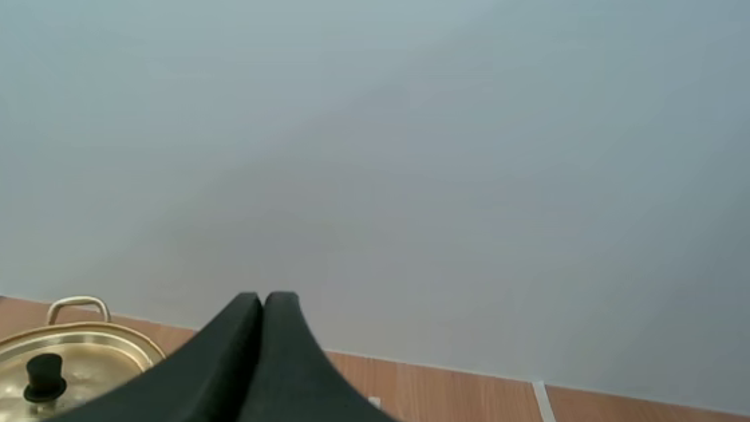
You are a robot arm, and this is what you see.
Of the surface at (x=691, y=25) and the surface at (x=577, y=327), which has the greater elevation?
The surface at (x=691, y=25) is higher.
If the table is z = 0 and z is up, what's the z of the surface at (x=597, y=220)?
It's 183 millimeters up.
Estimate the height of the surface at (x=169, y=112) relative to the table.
It's 242 millimeters up.
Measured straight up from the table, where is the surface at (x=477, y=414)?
It's 0 millimeters up.
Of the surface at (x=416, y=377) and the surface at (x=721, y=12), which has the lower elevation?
The surface at (x=416, y=377) is lower.
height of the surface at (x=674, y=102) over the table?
It's 295 millimeters up.
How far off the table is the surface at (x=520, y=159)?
Its height is 232 millimeters.
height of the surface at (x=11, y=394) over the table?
It's 77 millimeters up.
